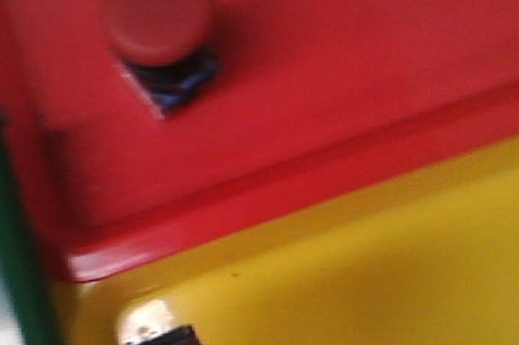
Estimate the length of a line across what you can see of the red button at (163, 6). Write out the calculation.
True span ≈ 3.6 cm
Edges: (103, 6), (213, 6)
Span in the image = 213 - 103 = 110 px
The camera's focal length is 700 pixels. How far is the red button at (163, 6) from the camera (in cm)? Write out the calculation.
Depth = focal length × true span / span in the image = 700 × 3.6 / 110 = 22.9 cm
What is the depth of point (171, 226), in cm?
26.4
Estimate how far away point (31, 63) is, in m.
0.304
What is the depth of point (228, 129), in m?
0.296
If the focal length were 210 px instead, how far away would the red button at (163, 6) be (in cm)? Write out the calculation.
Depth = focal length × true span / span in the image = 210 × 3.6 / 110 = 6.9 cm
